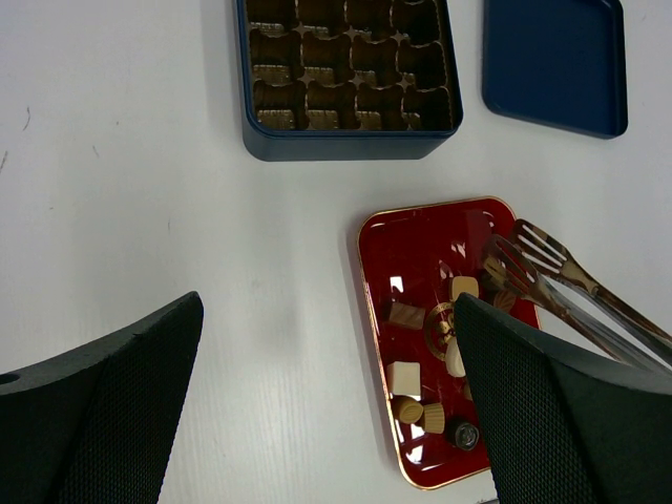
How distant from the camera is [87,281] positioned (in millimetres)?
311

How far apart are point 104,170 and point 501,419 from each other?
33.3cm

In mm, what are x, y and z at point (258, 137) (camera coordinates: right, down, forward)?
(-60, -90, 317)

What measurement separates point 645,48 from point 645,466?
2.054ft

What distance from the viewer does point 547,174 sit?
0.44m

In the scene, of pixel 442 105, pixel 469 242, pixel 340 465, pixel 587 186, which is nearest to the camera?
pixel 340 465

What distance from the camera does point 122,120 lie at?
333mm

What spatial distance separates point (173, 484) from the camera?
30.7 cm

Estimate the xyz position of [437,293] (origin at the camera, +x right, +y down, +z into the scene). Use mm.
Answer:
(93, 36, 383)

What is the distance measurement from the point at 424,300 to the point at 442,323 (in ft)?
0.09

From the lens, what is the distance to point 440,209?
1.269 feet

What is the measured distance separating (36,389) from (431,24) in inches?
16.10

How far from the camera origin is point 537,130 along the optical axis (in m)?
0.44

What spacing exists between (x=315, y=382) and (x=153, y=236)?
178mm

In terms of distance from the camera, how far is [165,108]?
0.34 metres

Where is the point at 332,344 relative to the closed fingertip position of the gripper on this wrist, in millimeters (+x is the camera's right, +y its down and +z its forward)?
(-1, 59, 204)

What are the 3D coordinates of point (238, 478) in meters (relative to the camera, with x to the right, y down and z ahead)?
(-0.077, 0.175, 0.320)

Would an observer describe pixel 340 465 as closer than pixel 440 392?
Yes

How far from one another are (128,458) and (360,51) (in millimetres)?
354

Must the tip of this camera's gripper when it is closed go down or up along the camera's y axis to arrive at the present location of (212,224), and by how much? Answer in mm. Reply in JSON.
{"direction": "up", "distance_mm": 43}

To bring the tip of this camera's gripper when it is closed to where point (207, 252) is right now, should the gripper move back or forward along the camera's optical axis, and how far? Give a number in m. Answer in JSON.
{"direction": "forward", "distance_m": 0.188}

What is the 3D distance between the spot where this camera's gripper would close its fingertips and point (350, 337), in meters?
0.22

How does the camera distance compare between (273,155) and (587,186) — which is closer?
(273,155)

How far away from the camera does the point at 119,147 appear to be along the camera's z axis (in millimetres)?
330

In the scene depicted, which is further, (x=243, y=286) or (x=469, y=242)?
(x=469, y=242)

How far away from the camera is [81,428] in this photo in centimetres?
7.8

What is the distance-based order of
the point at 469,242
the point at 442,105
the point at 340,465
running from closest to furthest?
1. the point at 340,465
2. the point at 442,105
3. the point at 469,242
